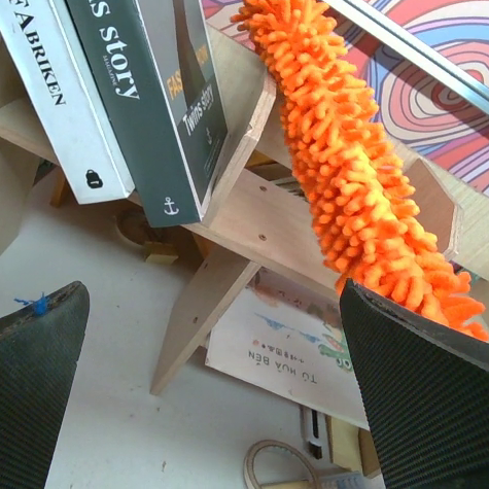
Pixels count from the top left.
The camera is separated from the tape roll by 498 mm.
The bookshelf lies roughly 241 mm from the fingertips.
Measured left/right from the fingertips, the tape roll sits 60 mm right.
